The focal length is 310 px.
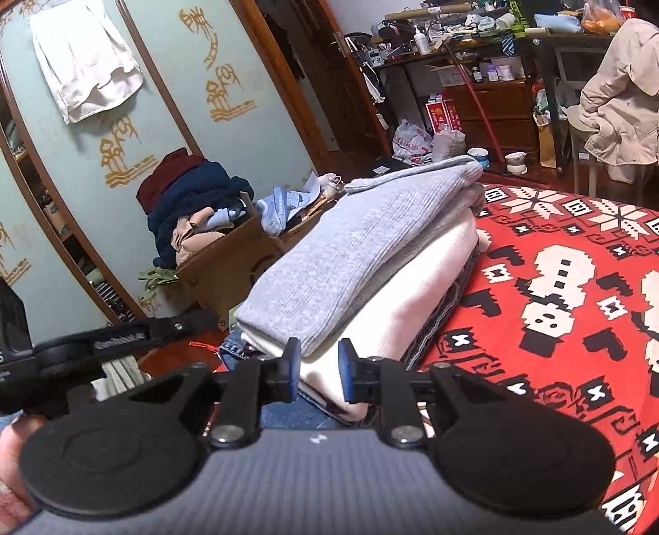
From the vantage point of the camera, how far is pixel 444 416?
0.065 metres

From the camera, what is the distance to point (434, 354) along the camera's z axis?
244 mm

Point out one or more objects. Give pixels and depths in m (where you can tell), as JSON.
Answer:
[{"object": "beige coat", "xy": [618, 95]}, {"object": "cream garment", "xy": [404, 296], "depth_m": 0.210}, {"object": "grey sweater", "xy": [342, 255], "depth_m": 0.223}, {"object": "red patterned blanket", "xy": [577, 329], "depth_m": 0.189}, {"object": "cluttered desk", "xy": [474, 54], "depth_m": 1.199}]

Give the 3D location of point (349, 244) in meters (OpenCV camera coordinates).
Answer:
(0.022, -0.019, 0.229)

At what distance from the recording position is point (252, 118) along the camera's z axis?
1.538 m

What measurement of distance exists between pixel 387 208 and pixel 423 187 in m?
0.045

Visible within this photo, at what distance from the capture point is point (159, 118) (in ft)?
4.106

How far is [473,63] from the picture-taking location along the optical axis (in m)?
1.257

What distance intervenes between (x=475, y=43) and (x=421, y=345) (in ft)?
5.591

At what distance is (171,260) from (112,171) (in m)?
0.571

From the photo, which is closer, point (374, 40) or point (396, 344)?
point (396, 344)

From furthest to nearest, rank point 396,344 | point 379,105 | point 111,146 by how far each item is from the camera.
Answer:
1. point 379,105
2. point 111,146
3. point 396,344

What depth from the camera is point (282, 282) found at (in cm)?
23.6

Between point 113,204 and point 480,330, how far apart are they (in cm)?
158.0

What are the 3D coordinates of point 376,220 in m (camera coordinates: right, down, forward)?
(0.046, -0.039, 0.239)

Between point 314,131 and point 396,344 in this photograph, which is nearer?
point 396,344

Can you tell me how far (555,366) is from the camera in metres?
0.178

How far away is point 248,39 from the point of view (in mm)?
1372
